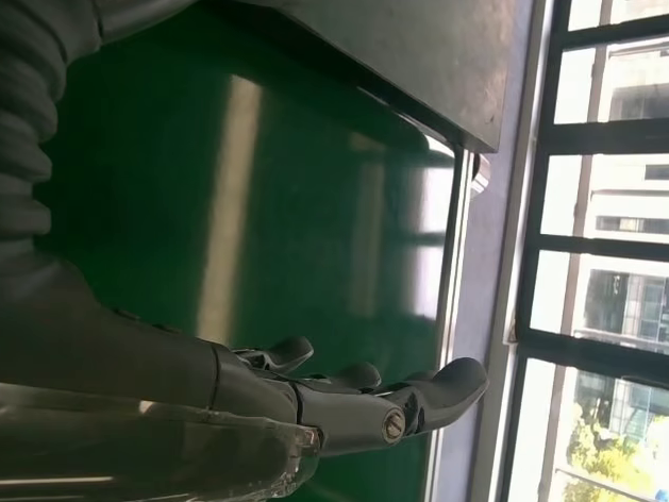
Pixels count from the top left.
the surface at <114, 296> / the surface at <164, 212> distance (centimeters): 7
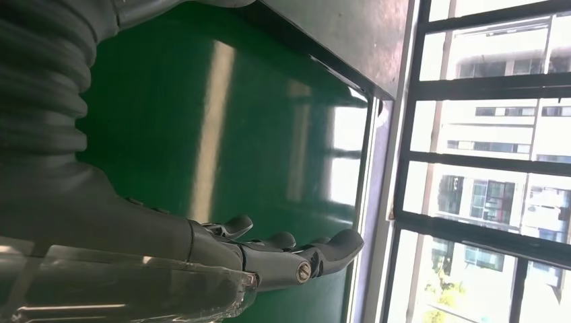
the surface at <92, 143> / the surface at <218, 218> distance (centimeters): 19
